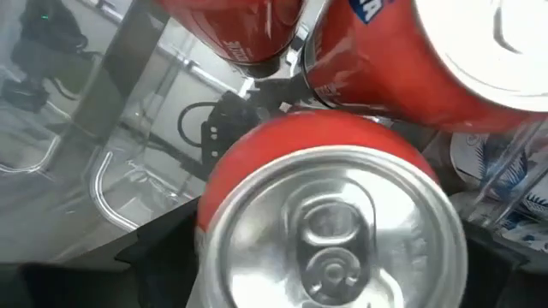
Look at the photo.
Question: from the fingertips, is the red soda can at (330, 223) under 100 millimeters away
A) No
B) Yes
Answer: B

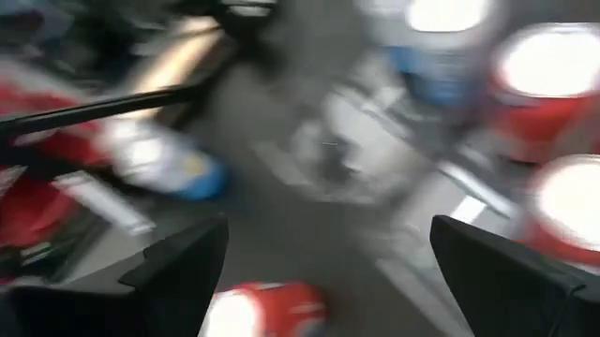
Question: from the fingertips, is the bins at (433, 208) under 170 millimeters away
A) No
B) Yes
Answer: A

